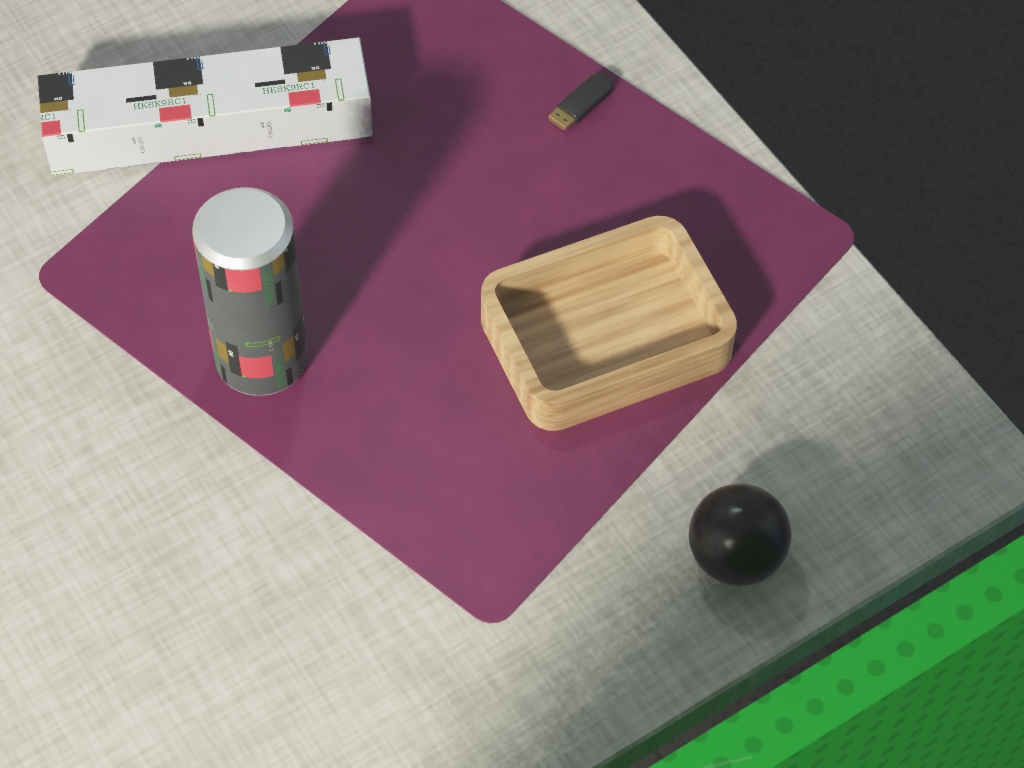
> How far are point (17, 276) and point (175, 160) from each other?
(A) 0.4 ft (B) 0.6 ft
(A) 0.4 ft
> What's the camera depth reading for point (571, 429)?
(A) 2.5 ft (B) 4.2 ft
(B) 4.2 ft
> How far away from the viewer does the plug located at (582, 101) sit?
(A) 4.6 ft (B) 2.6 ft
(A) 4.6 ft
> How much distance separates the camera from the ball located at (740, 534)?
(A) 7.4 ft (B) 3.9 ft (C) 13.9 ft (D) 2.1 ft
(B) 3.9 ft
> From where this photo was taken, how far away is the can located at (251, 290)?
(A) 7.9 ft (B) 4.0 ft
(B) 4.0 ft
> If I'm looking through this camera, how far away is the tray located at (607, 322)?
(A) 4.4 ft (B) 2.1 ft (C) 9.1 ft (D) 1.0 ft
(A) 4.4 ft
> Based on this photo, what's the distance between the plug located at (582, 101) and the ball located at (740, 534)?
(A) 0.6 ft (B) 1.1 ft (C) 2.0 ft (D) 0.3 ft
(B) 1.1 ft
